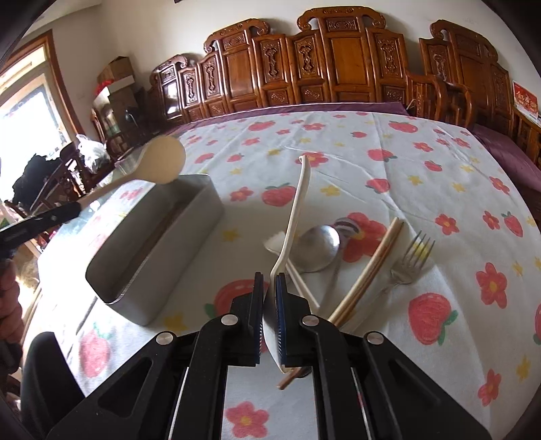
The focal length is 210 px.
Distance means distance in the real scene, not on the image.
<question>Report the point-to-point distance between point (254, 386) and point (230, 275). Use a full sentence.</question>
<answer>The real-world distance between point (254, 386) and point (230, 275) is approximately 116 mm.</answer>
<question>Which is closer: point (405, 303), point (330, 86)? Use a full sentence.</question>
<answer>Between point (405, 303) and point (330, 86), the one more in the foreground is point (405, 303).</answer>
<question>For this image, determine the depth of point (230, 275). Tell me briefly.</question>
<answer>Point (230, 275) has a depth from the camera of 213 mm.</answer>
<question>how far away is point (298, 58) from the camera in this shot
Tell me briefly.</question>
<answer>The depth of point (298, 58) is 919 mm.</answer>
